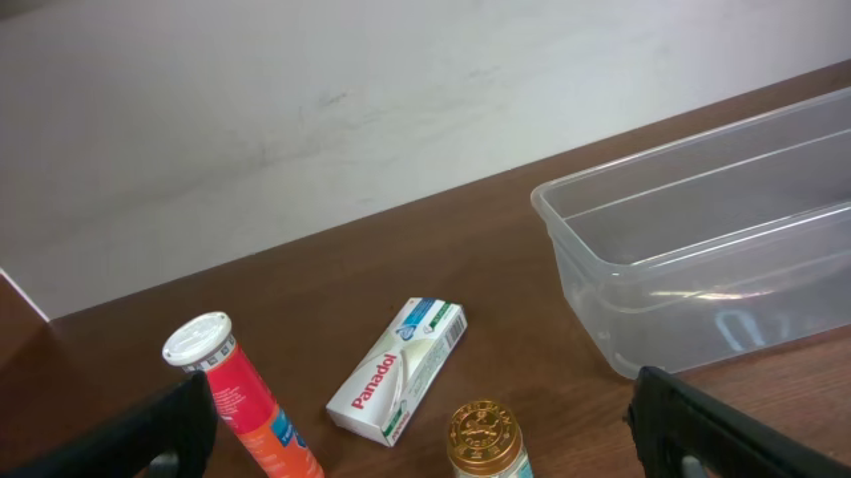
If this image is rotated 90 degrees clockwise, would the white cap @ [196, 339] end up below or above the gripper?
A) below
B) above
B
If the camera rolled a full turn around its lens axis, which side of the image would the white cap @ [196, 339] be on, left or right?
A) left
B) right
A
